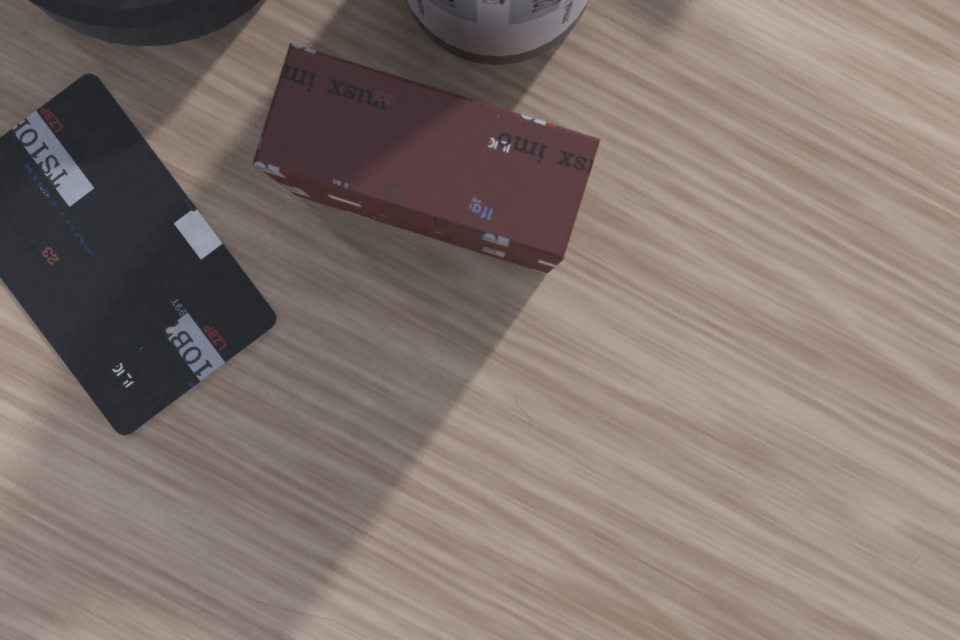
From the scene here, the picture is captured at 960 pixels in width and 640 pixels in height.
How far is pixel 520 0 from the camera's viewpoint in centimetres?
36.4

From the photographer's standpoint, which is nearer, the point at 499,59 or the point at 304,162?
the point at 304,162

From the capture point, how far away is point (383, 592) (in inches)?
17.64

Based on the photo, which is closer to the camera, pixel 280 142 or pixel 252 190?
pixel 280 142

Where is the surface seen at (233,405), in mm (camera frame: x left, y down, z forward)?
(67, 23, 449)

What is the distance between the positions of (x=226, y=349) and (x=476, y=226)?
4.47 inches

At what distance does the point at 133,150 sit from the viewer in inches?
17.65

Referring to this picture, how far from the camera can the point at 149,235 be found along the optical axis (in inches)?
17.64

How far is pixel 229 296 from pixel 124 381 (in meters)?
0.037

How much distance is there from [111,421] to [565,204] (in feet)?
0.512

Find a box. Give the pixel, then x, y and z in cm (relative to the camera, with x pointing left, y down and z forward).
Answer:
(425, 159), at (1.2, -3.5, 36.2)

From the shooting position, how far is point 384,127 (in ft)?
1.187

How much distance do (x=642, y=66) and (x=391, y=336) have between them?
10.1 centimetres

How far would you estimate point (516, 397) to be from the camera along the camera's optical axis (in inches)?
17.66

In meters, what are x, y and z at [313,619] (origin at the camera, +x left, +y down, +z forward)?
(0.045, 0.082, 0.448)

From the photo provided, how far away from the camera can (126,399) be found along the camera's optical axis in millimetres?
448

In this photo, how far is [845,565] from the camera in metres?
0.448

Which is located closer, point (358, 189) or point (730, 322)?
point (358, 189)
